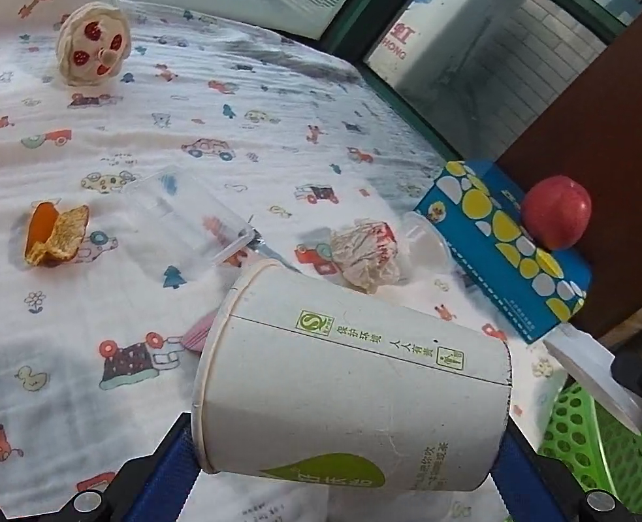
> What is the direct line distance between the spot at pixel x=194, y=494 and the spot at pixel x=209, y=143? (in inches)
12 inches
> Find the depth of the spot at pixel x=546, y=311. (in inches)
16 inches
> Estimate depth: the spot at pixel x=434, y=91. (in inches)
43 inches
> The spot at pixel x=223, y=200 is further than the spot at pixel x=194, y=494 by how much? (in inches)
6 inches
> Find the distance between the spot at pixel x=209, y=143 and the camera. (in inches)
15 inches
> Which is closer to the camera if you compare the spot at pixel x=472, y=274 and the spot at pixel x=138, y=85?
the spot at pixel x=138, y=85
